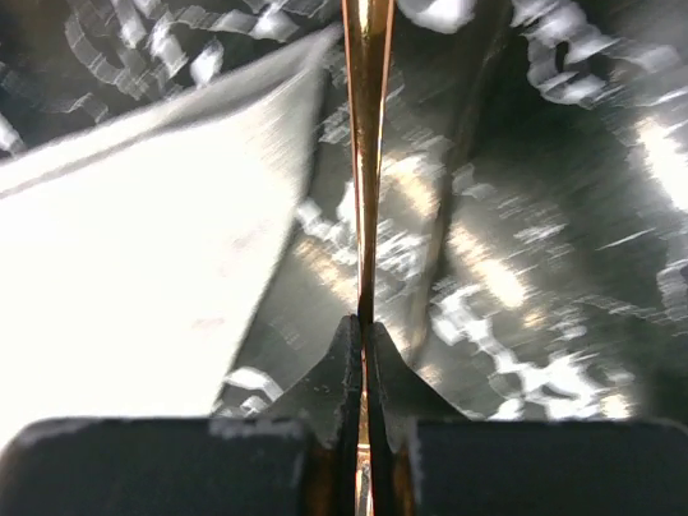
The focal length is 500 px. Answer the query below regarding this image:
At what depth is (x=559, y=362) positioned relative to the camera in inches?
8.02

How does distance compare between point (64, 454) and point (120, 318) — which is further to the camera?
point (120, 318)

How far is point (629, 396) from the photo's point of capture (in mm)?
199

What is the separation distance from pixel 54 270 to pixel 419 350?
0.722ft

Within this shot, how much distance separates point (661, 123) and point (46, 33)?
24.0 cm

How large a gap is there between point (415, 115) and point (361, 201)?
0.211 ft

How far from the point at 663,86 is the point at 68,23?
8.79 inches

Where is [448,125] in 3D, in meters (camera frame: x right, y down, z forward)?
(0.036, -0.046, 0.172)

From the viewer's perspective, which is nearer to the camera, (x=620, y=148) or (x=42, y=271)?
(x=620, y=148)

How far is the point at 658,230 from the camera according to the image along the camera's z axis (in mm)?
162

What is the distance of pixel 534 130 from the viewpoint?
0.532 ft

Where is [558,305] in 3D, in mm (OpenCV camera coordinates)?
(84, 19, 191)

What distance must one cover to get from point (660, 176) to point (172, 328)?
0.808 ft

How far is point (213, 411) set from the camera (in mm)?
312

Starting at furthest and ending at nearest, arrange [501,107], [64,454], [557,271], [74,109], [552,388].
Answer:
[74,109] → [552,388] → [557,271] → [501,107] → [64,454]

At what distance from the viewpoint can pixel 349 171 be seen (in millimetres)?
196

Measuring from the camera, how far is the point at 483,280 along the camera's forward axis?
19.8 cm

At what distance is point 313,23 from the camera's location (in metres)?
0.17

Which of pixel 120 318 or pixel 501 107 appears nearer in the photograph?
pixel 501 107

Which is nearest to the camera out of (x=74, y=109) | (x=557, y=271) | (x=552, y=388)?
(x=557, y=271)

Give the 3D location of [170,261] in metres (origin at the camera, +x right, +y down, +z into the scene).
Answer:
(-0.088, 0.002, 0.257)

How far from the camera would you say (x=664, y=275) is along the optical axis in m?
0.17

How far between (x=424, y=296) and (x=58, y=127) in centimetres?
19.0
